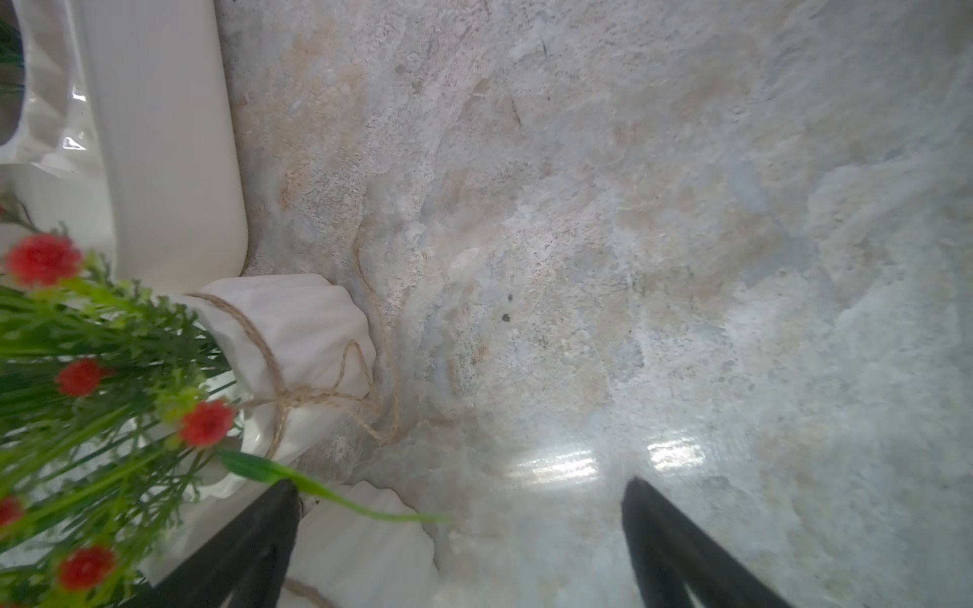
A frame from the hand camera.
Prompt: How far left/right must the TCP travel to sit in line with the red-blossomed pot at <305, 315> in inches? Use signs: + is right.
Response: -3.3

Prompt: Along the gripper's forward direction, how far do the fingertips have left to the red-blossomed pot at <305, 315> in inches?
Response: 3.6

